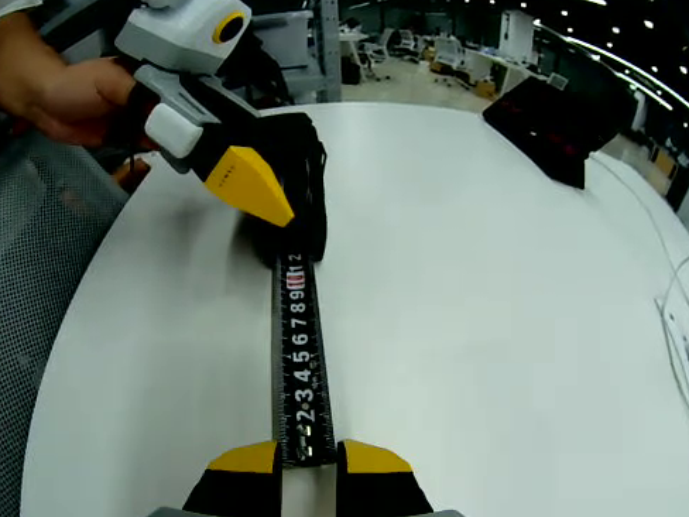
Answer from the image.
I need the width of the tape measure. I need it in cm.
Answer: 2.3
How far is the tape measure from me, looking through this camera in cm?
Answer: 11.2
